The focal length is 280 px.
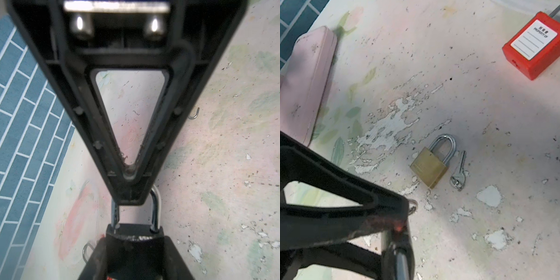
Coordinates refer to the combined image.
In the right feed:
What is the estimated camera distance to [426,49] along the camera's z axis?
1.208 ft

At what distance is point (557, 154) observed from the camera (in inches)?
9.64

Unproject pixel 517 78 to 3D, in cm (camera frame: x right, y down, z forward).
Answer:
(9.4, -5.5, 28.9)

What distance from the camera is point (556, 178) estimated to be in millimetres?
238

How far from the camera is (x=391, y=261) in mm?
106

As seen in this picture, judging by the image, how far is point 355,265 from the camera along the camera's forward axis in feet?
0.455

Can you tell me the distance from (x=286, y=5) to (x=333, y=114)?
305 mm

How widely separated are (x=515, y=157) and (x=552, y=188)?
0.040m

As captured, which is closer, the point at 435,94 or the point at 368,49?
the point at 435,94

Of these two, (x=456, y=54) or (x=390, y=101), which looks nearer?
(x=456, y=54)

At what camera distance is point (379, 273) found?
5.19 inches

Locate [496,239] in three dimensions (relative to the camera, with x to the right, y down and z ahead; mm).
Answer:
(64, 79, 244)

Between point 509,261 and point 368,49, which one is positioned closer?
point 509,261

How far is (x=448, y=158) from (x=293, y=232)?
0.679 ft

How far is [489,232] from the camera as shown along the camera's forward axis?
24.9cm

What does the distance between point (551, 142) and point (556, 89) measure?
48mm

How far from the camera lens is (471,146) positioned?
0.287m
